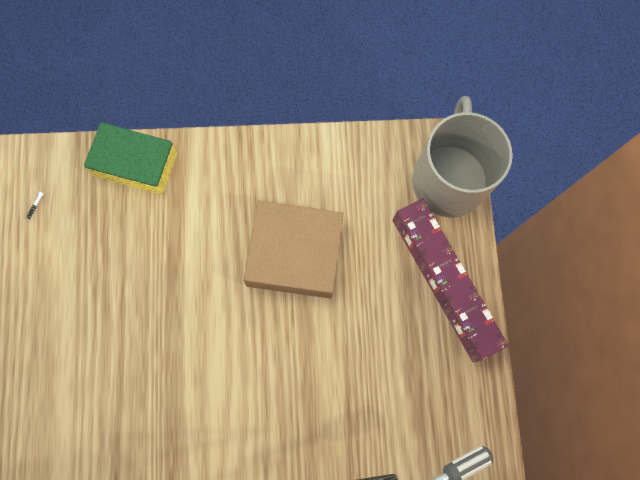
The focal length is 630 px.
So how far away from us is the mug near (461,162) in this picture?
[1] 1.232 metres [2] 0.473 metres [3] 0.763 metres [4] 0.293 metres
[3]
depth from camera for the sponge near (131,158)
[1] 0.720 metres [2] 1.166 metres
[1]
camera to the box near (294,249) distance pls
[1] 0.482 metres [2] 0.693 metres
[2]
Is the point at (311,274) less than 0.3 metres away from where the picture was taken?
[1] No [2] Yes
[1]
